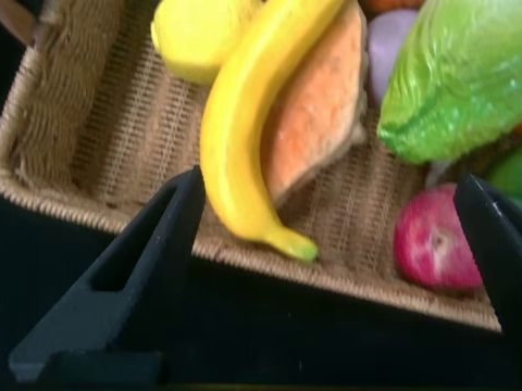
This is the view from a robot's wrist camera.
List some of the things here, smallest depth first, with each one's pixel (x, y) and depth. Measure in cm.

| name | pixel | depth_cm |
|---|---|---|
| yellow banana | [243, 93] | 19.4 |
| yellow lemon | [194, 38] | 20.9 |
| orange bread slice | [314, 120] | 21.7 |

